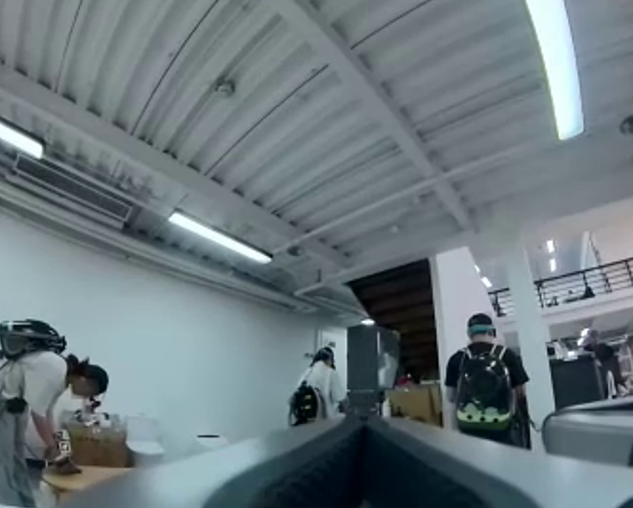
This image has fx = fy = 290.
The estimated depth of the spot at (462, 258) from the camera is 12 feet.
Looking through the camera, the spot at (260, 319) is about 14 feet away.
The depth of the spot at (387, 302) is 13 feet.
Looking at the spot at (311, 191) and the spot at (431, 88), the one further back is the spot at (311, 191).
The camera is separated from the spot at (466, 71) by 5 feet.
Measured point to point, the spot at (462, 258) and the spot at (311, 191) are 8 feet apart.
